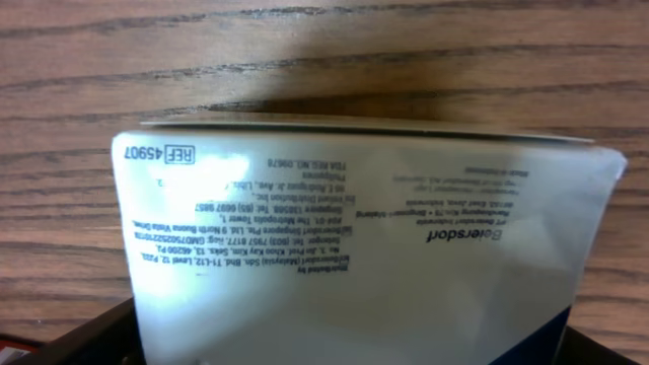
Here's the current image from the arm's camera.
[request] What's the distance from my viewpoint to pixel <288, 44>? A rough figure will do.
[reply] approx. 3 in
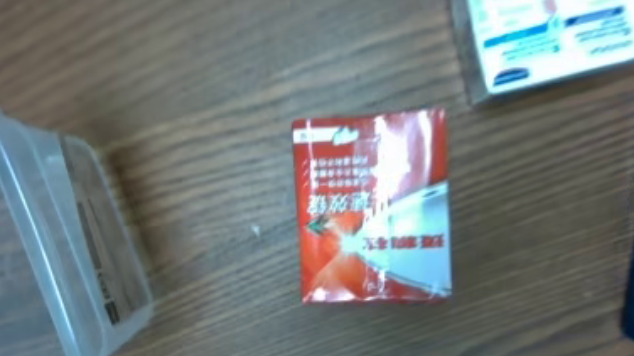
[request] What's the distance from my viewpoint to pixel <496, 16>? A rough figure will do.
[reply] approx. 9 in
